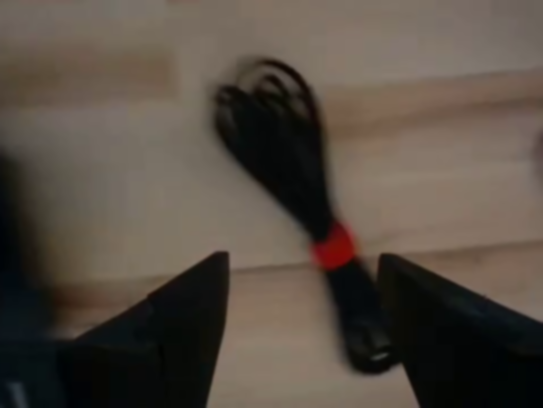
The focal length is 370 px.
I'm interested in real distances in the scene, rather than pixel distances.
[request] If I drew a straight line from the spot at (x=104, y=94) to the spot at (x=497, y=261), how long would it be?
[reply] Around 23.1 cm
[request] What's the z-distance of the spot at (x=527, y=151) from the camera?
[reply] Around 19.0 cm
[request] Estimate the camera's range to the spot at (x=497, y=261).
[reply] Around 21.2 cm
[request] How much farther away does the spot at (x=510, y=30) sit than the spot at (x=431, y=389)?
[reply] Around 9.3 cm
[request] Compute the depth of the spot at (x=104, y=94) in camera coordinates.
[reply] Around 17.2 cm
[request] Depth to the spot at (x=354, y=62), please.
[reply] Around 17.2 cm
